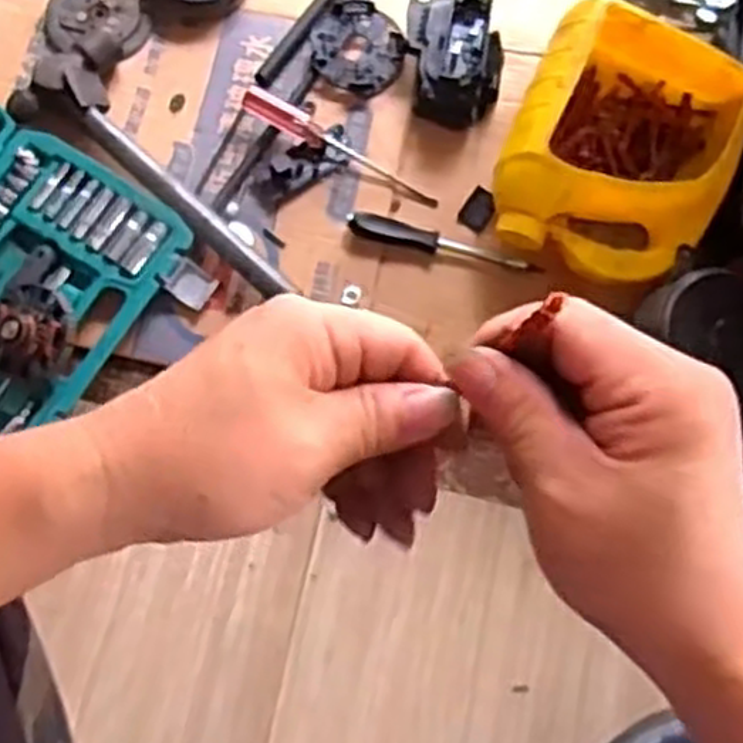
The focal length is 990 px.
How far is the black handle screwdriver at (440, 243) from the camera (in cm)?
86.4
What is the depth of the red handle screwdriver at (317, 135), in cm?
90.2
